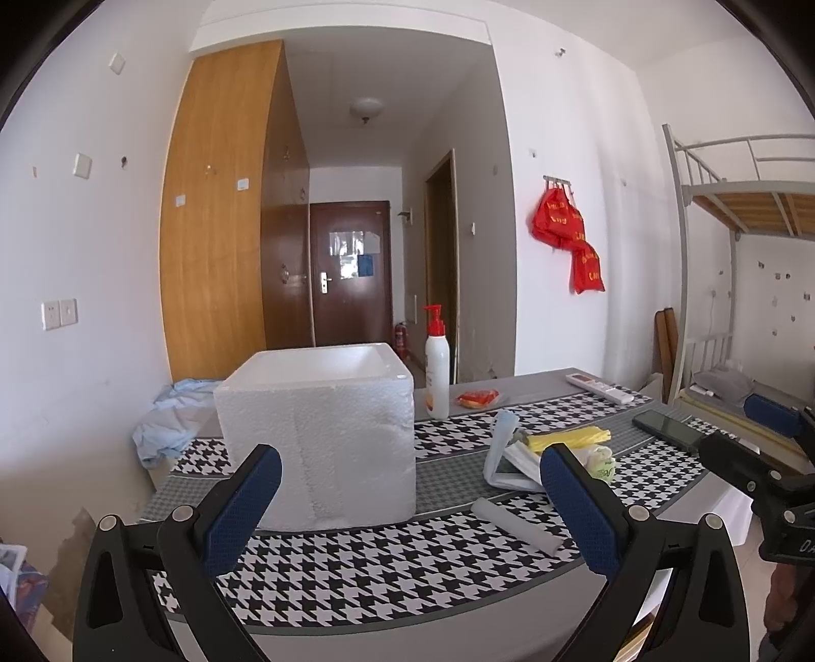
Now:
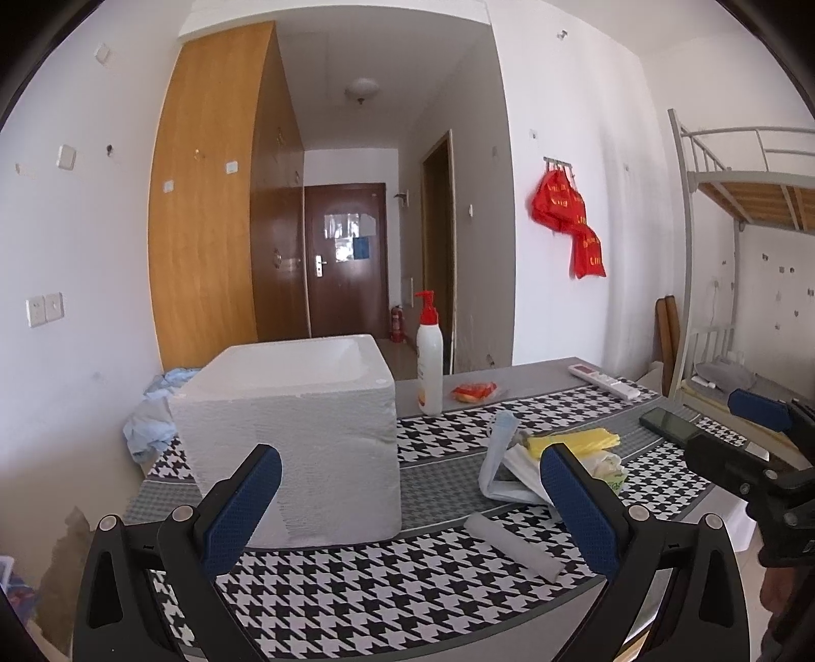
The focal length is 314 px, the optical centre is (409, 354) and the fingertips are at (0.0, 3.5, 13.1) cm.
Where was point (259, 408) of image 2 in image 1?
[298, 397]
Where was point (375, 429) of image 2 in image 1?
[396, 416]
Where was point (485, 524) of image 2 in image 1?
[490, 508]
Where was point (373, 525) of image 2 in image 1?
[392, 505]
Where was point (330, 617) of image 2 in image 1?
[353, 589]
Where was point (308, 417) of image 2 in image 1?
[338, 406]
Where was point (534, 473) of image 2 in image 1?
[533, 465]
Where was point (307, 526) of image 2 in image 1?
[330, 508]
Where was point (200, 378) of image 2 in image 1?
[232, 377]
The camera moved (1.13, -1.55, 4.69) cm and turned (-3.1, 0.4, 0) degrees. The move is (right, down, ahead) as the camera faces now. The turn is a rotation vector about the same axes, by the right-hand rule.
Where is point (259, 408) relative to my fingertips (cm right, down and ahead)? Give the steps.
Match in image 1: (298, 397)
Lens distortion: too large to triangulate
Estimated depth ≈ 19.9 cm
Right of the camera ≈ -10.5 cm
Down from the camera ≈ 3.8 cm
From the fingertips = (right, down, depth) - fingertips = (-10.5, 3.8, 19.9) - (0.0, 3.5, 13.1) = (-10.5, 0.3, 6.8) cm
Between the fingers? no
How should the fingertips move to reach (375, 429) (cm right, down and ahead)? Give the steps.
Match in image 1: (396, 416)
Lens distortion: small
Corrected for the turn = (396, 416) rotated by (3.1, -0.4, 0) degrees = (394, 399)
Disparity in y = 399 - 429 = -30 px
Pixels from centre = 399 - 354 = 45 px
Depth = (focal length × move down - pixels from centre × move ahead) / disparity = (314 × (-1.55) - 45 × 4.69) / (-30) = (-486.7 - 211.05) / (-30) = -697.75 / (-30) = 23.3 cm
Right of the camera ≈ -2.6 cm
Down from the camera ≈ 5.7 cm
From the fingertips = (right, down, depth) - fingertips = (-2.6, 5.7, 23.3) - (0.0, 3.5, 13.1) = (-2.6, 2.2, 10.2) cm
Between the fingers? no
